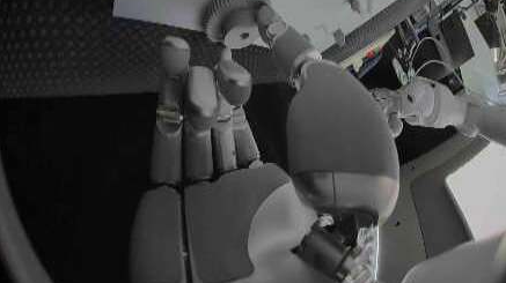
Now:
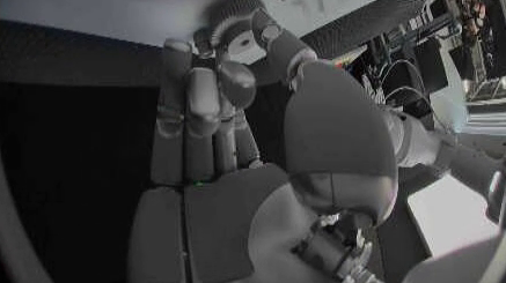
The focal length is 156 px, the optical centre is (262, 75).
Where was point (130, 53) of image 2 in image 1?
[247, 54]
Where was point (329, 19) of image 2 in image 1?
[370, 15]
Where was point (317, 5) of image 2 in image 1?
[365, 8]
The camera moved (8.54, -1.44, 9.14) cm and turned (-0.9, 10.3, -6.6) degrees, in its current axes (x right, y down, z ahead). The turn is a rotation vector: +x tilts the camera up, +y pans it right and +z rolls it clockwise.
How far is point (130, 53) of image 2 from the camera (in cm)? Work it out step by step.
In image 1: (247, 54)
Lens distortion: too large to triangulate
Estimated depth ≈ 13.4 cm
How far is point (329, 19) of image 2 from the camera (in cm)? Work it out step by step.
In image 1: (370, 15)
Lens distortion: too large to triangulate
Estimated depth ≈ 23.1 cm
